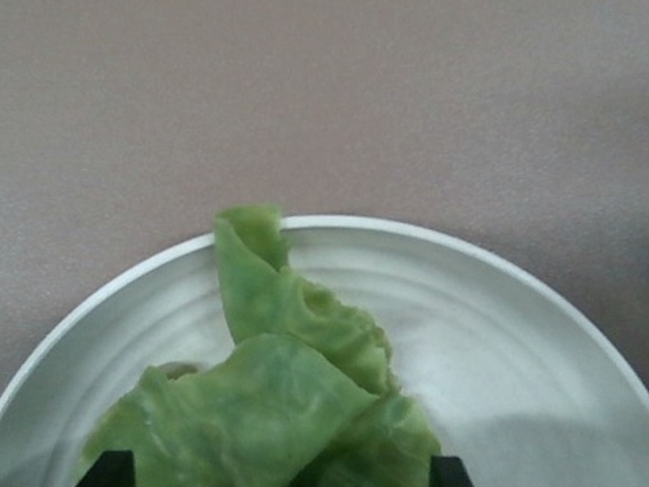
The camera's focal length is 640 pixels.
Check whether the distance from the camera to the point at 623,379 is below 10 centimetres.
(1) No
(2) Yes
(1)

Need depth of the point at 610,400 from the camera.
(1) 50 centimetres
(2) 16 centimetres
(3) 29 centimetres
(2)

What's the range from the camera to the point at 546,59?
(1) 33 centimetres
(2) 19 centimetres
(2)

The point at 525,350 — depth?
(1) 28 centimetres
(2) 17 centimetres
(2)

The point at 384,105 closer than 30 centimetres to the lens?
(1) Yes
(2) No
(1)

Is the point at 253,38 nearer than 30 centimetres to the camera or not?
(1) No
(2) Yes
(2)

